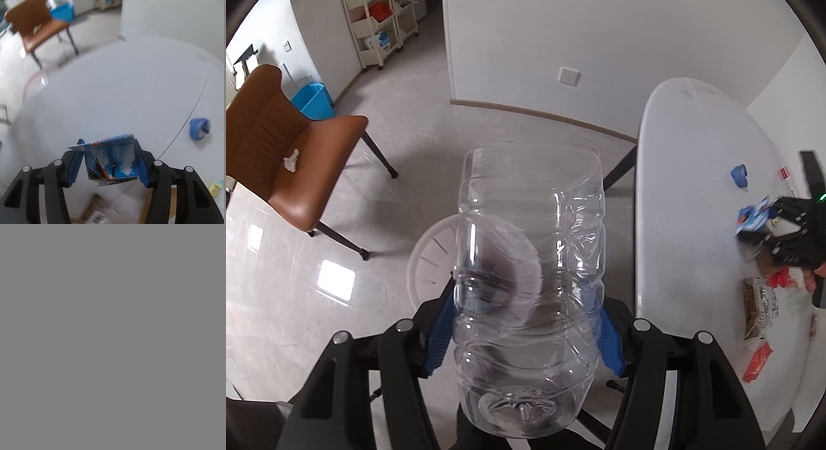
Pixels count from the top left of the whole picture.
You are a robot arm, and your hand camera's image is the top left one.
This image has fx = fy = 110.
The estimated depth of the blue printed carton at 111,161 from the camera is 9.6 centimetres.
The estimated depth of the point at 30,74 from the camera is 104.0 centimetres.
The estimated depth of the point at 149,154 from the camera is 8.5 centimetres.
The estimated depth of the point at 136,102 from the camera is 18.0 centimetres.
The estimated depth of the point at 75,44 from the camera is 114.9 centimetres.
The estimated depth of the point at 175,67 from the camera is 20.4 centimetres.
